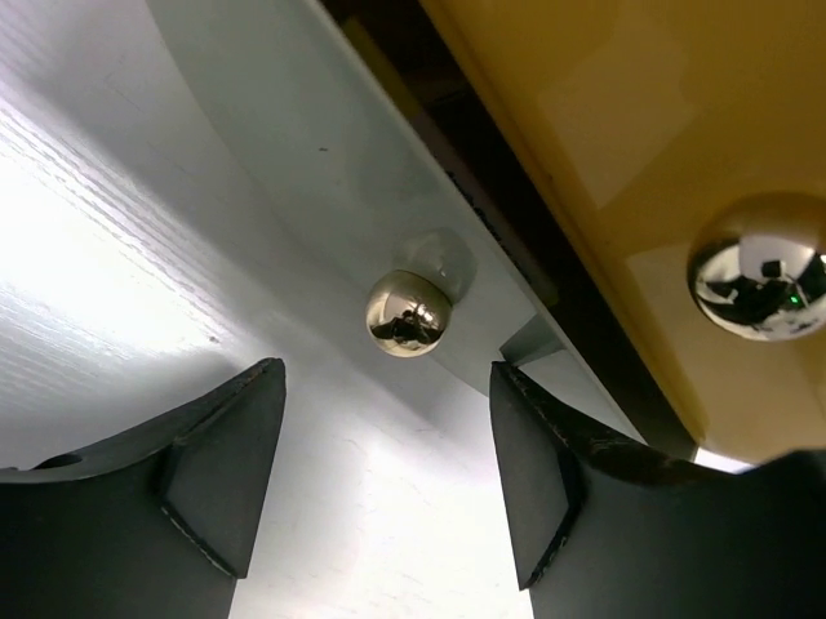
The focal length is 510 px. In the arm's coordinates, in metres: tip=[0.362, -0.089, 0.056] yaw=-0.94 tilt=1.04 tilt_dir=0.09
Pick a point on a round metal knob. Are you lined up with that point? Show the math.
Round metal knob: at (408, 310)
Spot straight below the gripper: (307, 355)
Offset right in the image: about -0.001 m
Offset up in the image: about 0.018 m
Image right, in the arm's axes = (cos(yaw), sin(yaw)) = (cos(-0.94), sin(-0.94)) = (0.590, -0.808)
Image up, in the arm's axes = (-sin(yaw), cos(yaw)) = (0.808, 0.590)
Move = offset right * image right + offset up * image up = -0.001 * (0.590, -0.808) + 0.018 * (0.808, 0.590) = (0.014, 0.011) m
Goal = tip + move = (0.362, -0.089) + (0.014, 0.011) = (0.376, -0.078) m
Length of the move = sqrt(0.014^2 + 0.011^2) = 0.018 m
Lined up (within 0.02 m)? 0.018 < 0.02, so yes
